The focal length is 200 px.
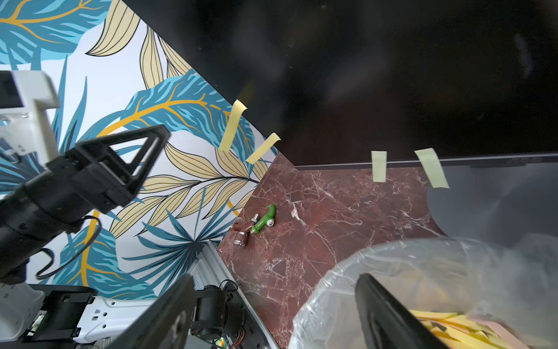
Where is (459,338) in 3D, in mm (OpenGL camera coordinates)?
(237, -199, -250)

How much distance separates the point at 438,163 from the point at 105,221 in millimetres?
765

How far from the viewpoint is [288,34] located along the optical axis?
0.178 meters

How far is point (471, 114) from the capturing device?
0.189 metres

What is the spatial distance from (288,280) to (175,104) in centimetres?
55.7

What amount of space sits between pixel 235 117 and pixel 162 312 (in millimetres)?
259

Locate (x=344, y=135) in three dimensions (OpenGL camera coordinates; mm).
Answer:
(99, 48, -277)

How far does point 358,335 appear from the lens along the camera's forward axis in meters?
0.219

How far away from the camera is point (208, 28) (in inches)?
7.86

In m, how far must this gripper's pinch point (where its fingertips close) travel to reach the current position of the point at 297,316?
0.112

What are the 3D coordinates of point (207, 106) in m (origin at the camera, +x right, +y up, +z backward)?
(-0.218, 0.198, -0.638)

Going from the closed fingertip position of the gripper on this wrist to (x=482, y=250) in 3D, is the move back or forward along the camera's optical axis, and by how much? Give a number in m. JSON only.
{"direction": "forward", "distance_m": 0.034}

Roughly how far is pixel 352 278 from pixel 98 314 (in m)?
0.469

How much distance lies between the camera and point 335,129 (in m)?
0.273

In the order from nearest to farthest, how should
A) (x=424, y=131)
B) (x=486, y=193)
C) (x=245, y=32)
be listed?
(x=245, y=32), (x=424, y=131), (x=486, y=193)

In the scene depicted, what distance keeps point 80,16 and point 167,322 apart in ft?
2.119

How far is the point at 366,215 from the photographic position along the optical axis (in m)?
0.457

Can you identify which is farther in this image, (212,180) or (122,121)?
(212,180)

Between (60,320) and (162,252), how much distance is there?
0.329 meters

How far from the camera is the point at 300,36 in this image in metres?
0.177

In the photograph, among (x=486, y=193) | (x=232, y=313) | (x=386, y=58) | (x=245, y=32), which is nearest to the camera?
(x=386, y=58)

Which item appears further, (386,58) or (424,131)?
(424,131)

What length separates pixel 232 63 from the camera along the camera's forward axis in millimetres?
229

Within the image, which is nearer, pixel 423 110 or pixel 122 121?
pixel 423 110

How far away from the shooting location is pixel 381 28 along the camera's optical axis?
15.3cm

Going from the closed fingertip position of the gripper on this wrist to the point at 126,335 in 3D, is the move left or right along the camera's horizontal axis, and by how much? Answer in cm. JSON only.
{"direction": "left", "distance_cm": 4.7}

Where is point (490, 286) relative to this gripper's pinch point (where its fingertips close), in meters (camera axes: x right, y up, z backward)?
(0.140, -0.019, -0.032)
